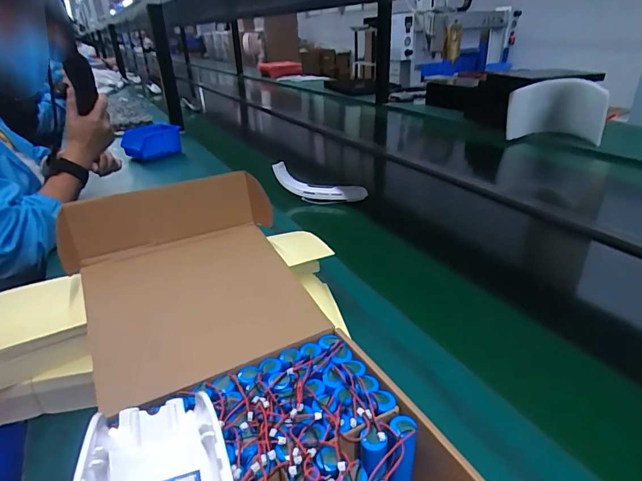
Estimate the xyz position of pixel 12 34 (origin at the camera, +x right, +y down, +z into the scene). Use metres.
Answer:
(-0.765, -0.511, 1.015)

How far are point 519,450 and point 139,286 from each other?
0.392 meters

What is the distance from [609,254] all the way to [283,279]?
135.7 cm

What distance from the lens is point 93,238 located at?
1.414 ft

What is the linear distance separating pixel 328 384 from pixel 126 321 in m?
0.234

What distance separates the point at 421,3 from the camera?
2.073 m

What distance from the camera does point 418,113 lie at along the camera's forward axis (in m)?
1.741

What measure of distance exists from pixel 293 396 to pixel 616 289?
4.850 ft

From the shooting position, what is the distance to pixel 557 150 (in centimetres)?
116.6

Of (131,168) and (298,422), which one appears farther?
(131,168)

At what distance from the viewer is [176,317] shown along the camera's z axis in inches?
17.19

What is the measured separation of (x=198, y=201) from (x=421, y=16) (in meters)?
2.212

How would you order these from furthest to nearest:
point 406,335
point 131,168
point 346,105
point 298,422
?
point 346,105, point 131,168, point 406,335, point 298,422

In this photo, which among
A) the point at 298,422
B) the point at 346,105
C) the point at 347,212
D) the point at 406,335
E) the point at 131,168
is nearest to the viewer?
the point at 298,422

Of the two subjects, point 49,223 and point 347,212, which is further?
point 347,212

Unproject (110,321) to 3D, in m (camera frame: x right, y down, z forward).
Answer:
(-0.215, 0.083, 0.419)

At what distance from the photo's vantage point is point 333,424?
0.923 feet

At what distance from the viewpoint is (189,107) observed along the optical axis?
2.042 meters

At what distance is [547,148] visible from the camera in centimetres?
117.8

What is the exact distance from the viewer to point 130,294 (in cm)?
43.9

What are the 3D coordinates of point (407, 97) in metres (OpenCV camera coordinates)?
(0.423, -0.698, 2.005)

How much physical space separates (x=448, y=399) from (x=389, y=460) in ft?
0.451

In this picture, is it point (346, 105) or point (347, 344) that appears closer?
point (347, 344)
